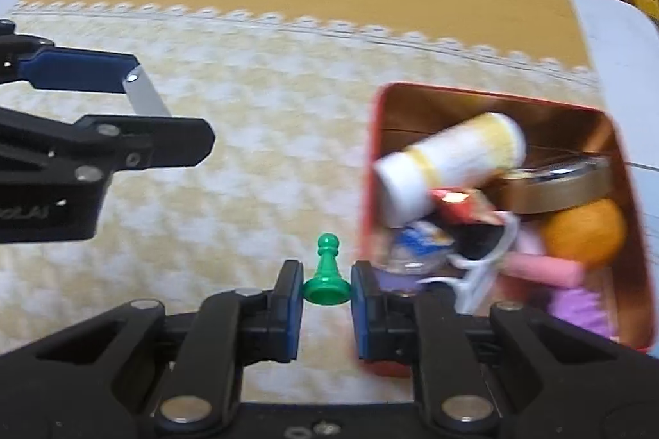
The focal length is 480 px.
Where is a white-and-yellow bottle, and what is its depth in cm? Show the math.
Position in the image: (451, 159)
Edges: (429, 136), (457, 188)
Apparent size = √((457 - 429)² + (188 - 136)²) = 59 px
Real size ≈ 3.9 cm
Depth = focal length · real size / apparent size = 480 · 3.9 / 59 = 31.7 cm
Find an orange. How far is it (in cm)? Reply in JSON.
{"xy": [586, 233], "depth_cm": 24.7}
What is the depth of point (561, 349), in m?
0.07
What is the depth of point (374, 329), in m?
0.10
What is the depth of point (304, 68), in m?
0.41
